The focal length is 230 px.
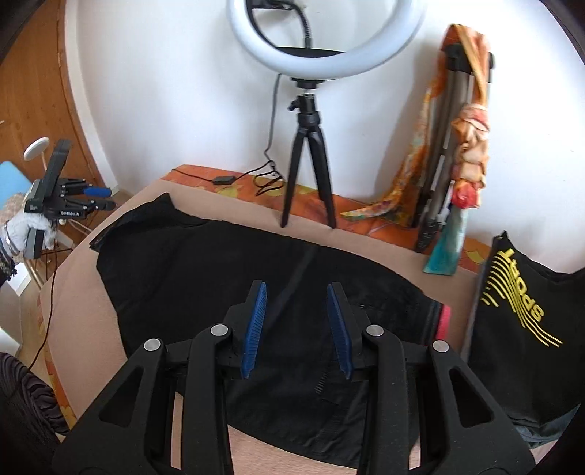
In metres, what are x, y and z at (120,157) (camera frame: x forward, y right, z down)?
(0.924, -0.942, -0.406)

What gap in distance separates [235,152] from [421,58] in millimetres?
417

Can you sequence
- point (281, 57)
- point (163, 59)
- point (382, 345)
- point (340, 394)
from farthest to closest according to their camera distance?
point (163, 59)
point (281, 57)
point (340, 394)
point (382, 345)

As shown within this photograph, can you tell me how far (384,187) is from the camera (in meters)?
0.356

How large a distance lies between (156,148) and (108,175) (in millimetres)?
1104

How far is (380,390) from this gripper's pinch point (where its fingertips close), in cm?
8.4

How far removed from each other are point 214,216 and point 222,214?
0.051 ft

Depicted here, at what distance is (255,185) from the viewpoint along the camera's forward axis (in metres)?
0.472

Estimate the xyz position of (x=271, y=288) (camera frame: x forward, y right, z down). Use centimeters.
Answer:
(27.3, -2.5, 7.0)

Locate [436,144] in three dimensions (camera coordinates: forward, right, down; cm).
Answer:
(22.9, 18.4, -11.1)

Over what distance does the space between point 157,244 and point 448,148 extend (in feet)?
1.459

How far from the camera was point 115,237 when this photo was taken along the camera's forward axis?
35.5 centimetres

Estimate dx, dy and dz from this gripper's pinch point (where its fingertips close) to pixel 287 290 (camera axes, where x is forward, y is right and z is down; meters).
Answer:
(0.140, -0.006, 0.035)

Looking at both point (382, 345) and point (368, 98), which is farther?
point (368, 98)

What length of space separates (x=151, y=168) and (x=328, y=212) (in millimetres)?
794

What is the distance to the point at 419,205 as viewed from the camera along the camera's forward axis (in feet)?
0.973

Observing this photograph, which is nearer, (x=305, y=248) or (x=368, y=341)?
(x=368, y=341)

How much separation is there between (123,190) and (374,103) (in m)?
1.642

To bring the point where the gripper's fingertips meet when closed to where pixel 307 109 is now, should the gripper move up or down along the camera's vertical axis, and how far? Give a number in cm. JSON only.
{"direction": "up", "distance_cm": 18.8}

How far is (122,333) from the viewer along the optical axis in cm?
21.4

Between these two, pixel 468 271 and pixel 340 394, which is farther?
pixel 468 271

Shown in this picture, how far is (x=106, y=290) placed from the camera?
0.879ft

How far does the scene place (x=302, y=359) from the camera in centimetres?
20.3

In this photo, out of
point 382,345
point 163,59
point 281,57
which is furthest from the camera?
point 163,59

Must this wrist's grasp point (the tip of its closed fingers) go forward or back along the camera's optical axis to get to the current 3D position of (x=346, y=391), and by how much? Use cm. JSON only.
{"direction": "forward", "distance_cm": 4.3}

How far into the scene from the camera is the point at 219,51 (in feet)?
1.040

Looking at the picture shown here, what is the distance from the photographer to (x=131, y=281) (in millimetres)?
280
